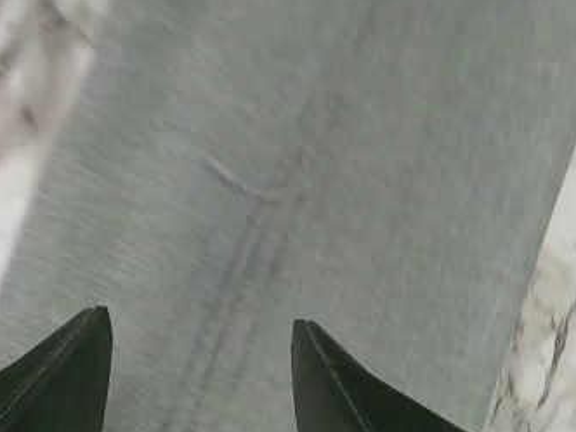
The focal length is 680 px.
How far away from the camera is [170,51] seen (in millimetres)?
241

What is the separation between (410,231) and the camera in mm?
248

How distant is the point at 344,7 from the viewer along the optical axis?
249 millimetres

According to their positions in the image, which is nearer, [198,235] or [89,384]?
[89,384]

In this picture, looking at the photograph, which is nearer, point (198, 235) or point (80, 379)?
point (80, 379)

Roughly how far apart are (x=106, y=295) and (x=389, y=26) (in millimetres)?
139

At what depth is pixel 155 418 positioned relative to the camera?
23.4 cm

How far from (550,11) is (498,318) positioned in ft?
0.370

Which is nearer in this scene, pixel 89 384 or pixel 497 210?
pixel 89 384

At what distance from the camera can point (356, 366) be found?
11.2 centimetres

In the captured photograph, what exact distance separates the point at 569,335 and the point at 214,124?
150 mm

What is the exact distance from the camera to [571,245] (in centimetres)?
25.6

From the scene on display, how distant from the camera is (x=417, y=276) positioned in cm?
24.8

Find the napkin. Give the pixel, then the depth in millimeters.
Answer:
(358, 120), 248 millimeters

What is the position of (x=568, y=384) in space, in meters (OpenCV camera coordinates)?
(0.102, 0.062, 0.254)

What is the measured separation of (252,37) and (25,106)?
8.4 cm

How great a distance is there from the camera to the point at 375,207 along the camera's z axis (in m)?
0.247

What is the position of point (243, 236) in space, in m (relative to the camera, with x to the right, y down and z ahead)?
(-0.016, 0.007, 0.241)
